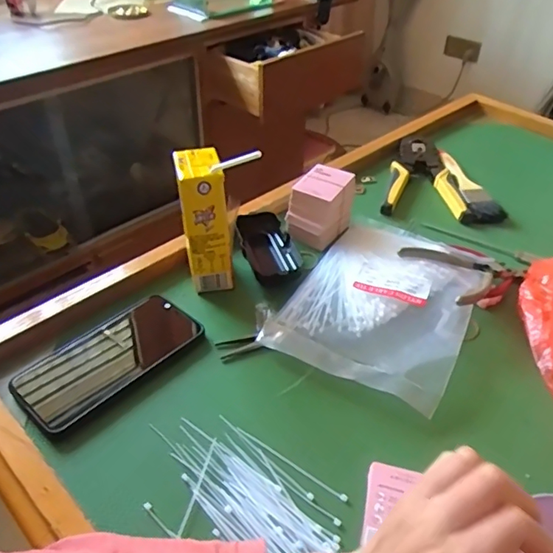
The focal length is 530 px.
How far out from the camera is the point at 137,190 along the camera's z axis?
148.2cm

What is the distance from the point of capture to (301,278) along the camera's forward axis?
538mm

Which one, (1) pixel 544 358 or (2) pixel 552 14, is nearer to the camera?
(1) pixel 544 358

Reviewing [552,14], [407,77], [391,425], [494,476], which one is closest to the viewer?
[494,476]

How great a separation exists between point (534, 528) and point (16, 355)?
1.358ft

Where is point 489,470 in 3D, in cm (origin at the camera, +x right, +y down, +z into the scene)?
(9.7, 8.8, 24.3)

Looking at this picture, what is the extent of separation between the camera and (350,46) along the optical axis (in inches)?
53.27

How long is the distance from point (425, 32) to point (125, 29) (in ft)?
4.62

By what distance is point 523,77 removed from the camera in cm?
207.1

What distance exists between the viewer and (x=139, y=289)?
0.54 meters

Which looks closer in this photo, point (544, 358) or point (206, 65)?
point (544, 358)

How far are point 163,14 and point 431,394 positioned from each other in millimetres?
1255

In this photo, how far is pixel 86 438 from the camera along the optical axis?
408mm

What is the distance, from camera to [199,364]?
1.535ft

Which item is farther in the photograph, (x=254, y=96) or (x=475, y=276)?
(x=254, y=96)

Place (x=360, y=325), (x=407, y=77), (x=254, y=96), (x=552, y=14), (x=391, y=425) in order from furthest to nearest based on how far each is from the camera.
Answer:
(x=407, y=77)
(x=552, y=14)
(x=254, y=96)
(x=360, y=325)
(x=391, y=425)

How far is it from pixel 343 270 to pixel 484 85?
76.70 inches

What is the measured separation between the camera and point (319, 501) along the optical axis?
375mm

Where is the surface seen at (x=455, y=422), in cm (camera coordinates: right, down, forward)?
(14.2, 11.6, 42.1)

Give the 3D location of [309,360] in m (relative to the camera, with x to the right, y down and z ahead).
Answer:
(0.028, 0.073, 0.457)

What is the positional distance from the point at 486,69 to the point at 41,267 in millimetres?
1846

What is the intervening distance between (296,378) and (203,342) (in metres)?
0.09

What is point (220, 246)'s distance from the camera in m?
0.51
